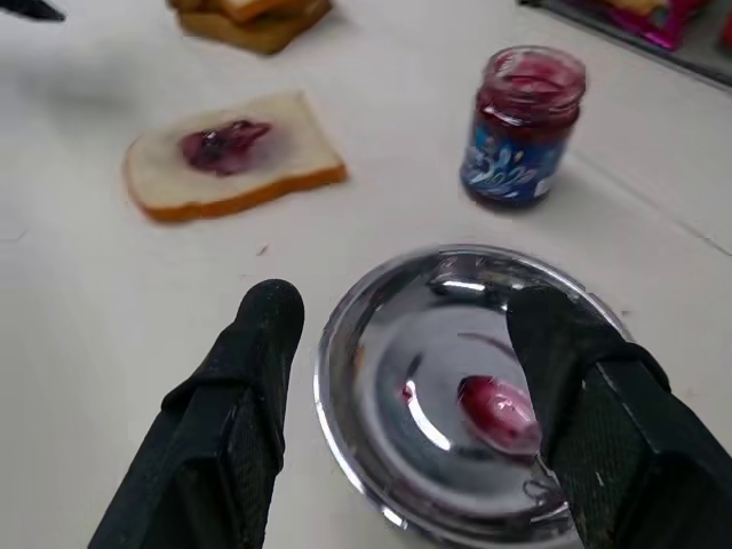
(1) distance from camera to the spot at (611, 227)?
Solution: 10.7 in
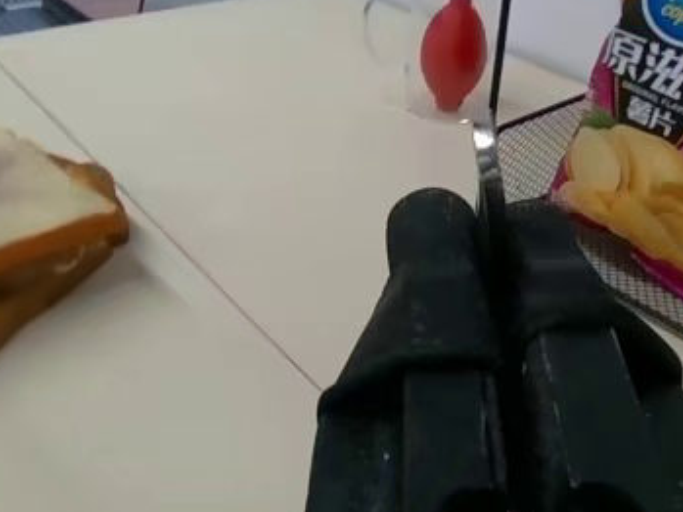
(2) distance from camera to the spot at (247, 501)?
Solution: 11.6 in
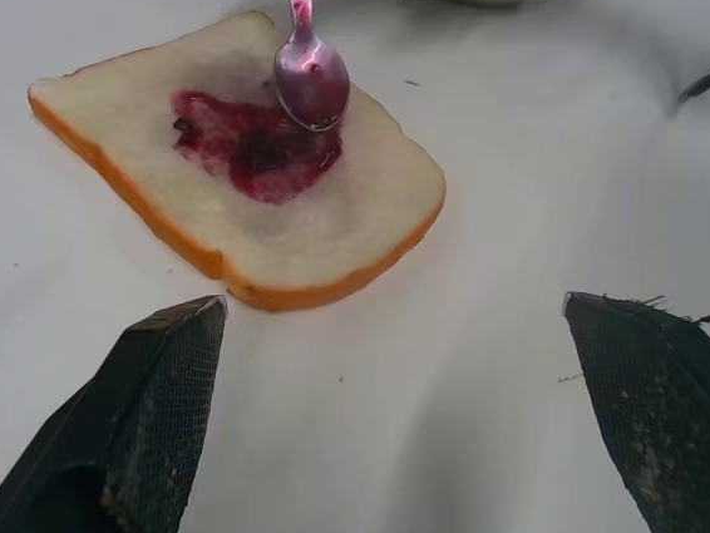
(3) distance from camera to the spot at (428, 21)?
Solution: 10.7 in
